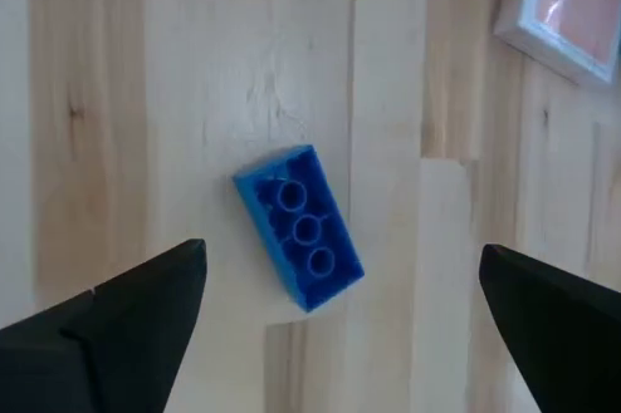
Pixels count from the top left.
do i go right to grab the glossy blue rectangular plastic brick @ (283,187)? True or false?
False.
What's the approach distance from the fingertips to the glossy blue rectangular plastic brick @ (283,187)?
2.3 in more.
